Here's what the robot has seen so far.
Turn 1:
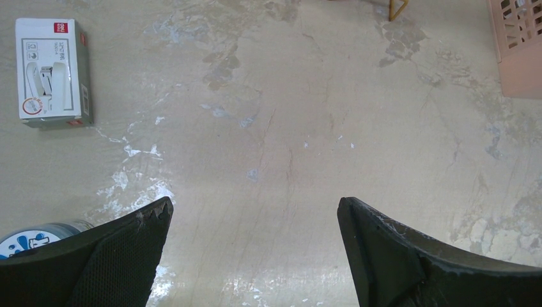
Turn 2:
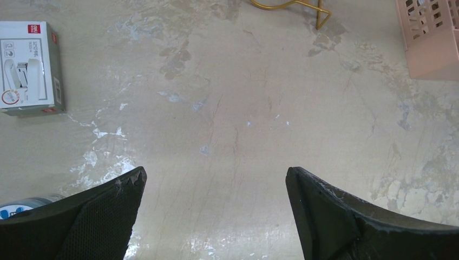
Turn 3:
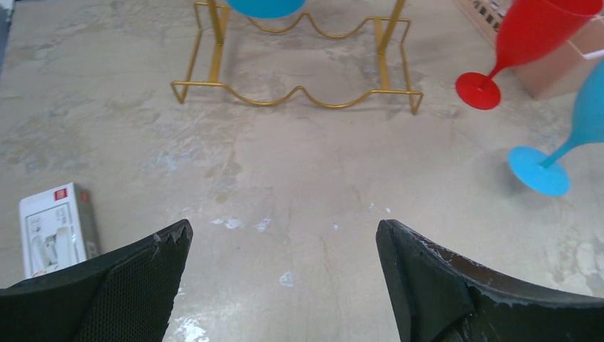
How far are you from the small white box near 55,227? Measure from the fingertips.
Around 30.3 centimetres to the small white box near 55,227.
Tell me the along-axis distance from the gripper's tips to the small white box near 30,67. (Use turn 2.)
16.1 centimetres from the fingertips.
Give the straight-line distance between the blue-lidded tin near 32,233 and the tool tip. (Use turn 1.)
roughly 21.8 centimetres
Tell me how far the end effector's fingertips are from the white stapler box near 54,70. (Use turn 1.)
Close to 28.2 centimetres.
